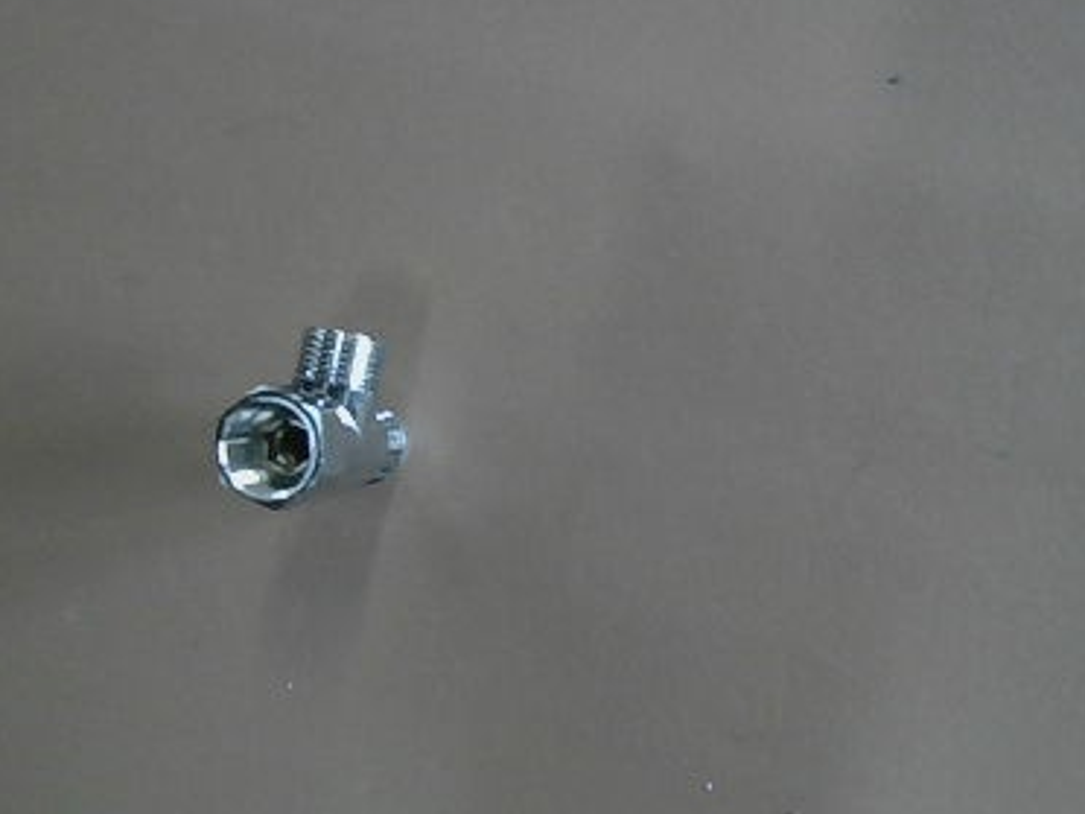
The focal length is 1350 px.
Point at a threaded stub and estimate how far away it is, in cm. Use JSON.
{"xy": [336, 354], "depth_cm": 30.6}
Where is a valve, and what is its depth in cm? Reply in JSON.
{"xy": [307, 439], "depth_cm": 30.2}
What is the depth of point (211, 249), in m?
0.347
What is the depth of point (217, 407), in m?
0.347
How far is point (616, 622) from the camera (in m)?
0.329
